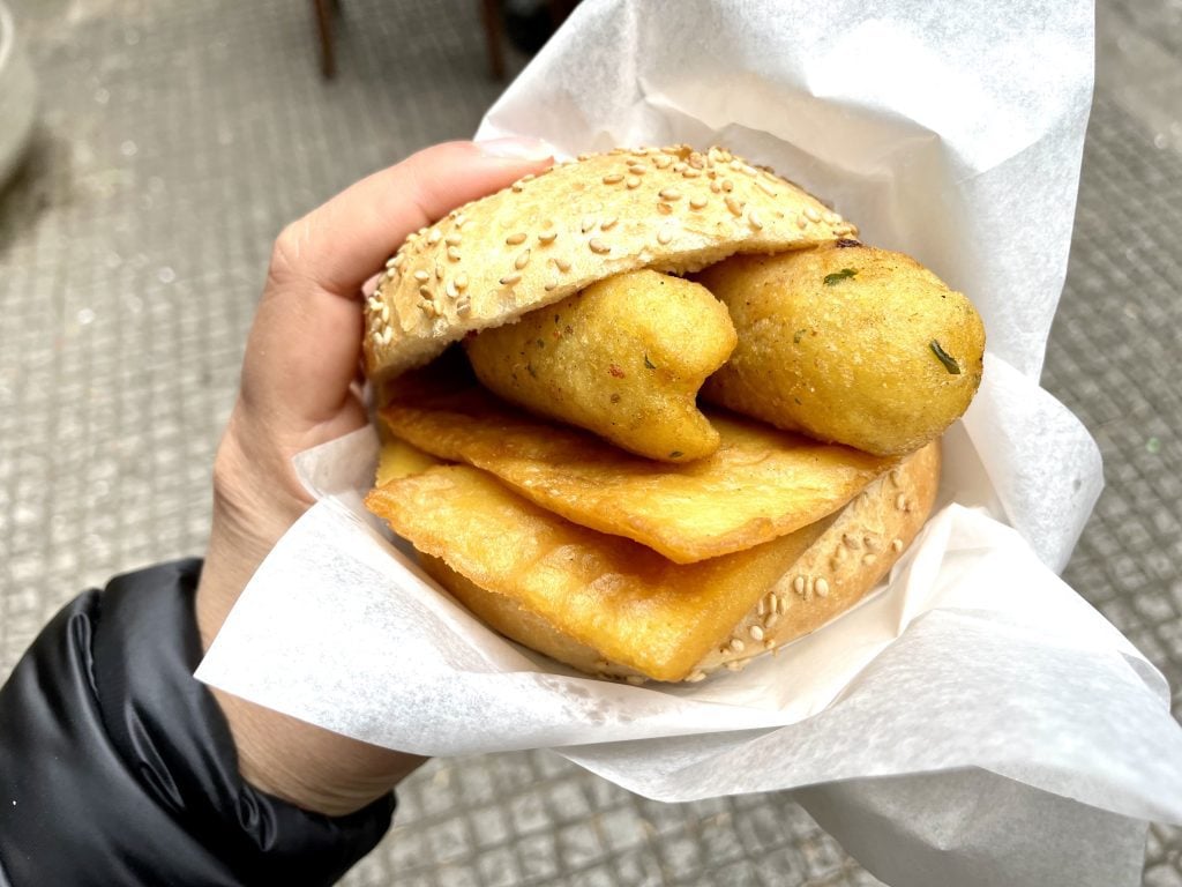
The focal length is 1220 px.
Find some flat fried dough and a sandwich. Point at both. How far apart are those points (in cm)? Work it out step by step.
Flat fried dough: at (643, 487), depth ≈ 23.9 cm
Sandwich: at (661, 410), depth ≈ 23.2 cm
Offset across the image ≈ 1.5 cm
Depth offset = 23.9 - 23.2 = 0.7 cm
Distance = √(offset across the image² + depth offset²) = √(1.5² + 0.7²) = 1.7 cm
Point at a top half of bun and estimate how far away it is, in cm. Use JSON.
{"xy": [581, 241], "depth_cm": 23.7}
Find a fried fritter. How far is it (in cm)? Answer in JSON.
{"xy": [846, 345], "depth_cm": 23.6}
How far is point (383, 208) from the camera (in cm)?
29.2
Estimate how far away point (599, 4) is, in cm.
28.6
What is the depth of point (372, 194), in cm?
29.4
